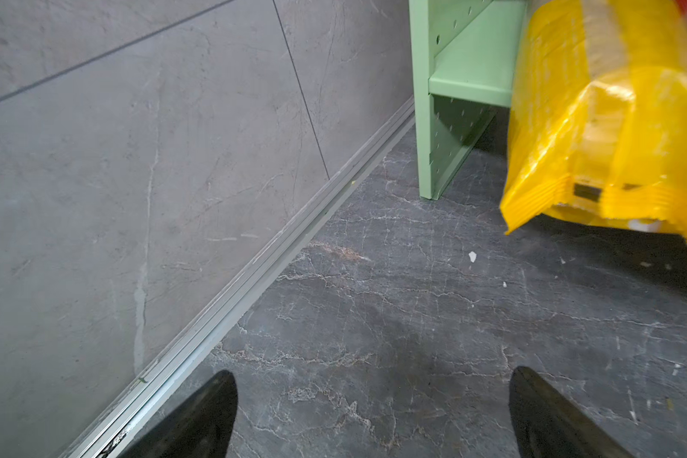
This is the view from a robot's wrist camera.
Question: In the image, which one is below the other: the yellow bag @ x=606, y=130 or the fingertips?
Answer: The fingertips.

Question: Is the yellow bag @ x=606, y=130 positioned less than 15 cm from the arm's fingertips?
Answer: Yep.

